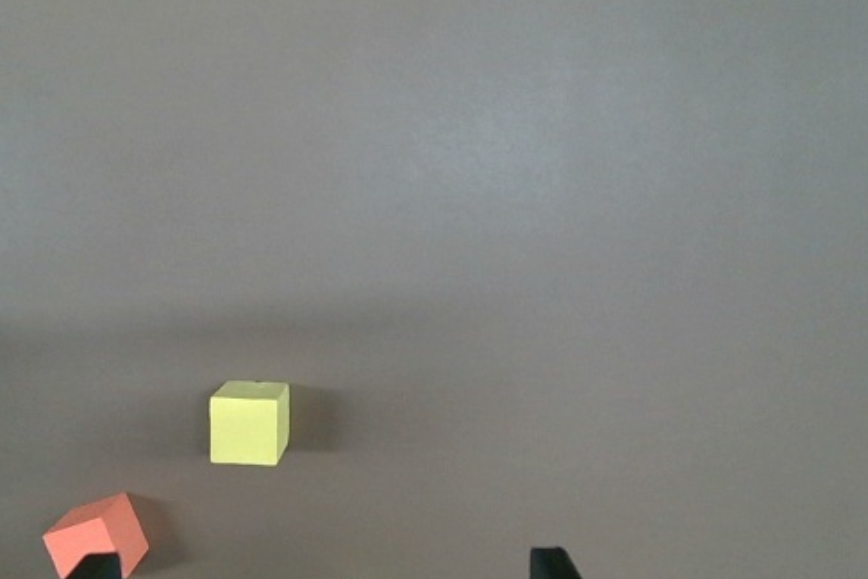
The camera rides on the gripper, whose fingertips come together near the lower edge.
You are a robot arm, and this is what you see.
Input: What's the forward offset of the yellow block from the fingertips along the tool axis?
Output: 42.4cm
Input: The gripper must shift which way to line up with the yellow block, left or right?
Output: left
